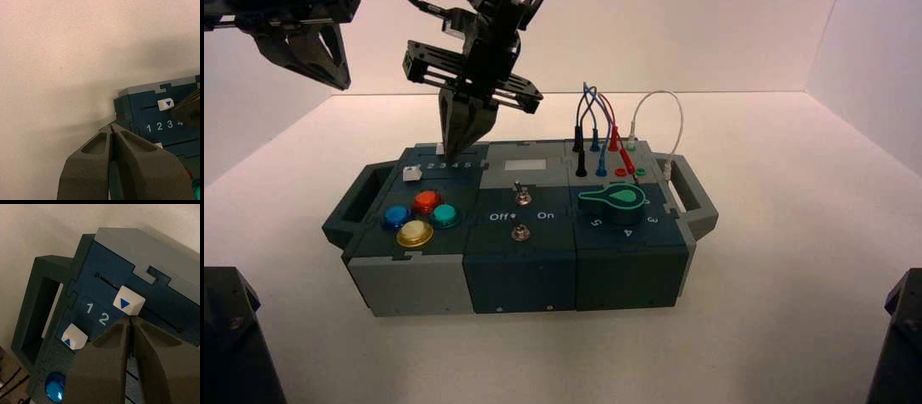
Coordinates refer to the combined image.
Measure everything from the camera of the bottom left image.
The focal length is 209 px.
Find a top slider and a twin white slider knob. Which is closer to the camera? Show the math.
Top slider: pixel (129, 301), depth ~ 14.1 cm
Twin white slider knob: pixel (74, 337), depth ~ 17.3 cm
Depths: 14.1 < 17.3
Answer: top slider
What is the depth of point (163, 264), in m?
0.138
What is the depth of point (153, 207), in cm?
21.8
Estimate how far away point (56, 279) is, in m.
0.184
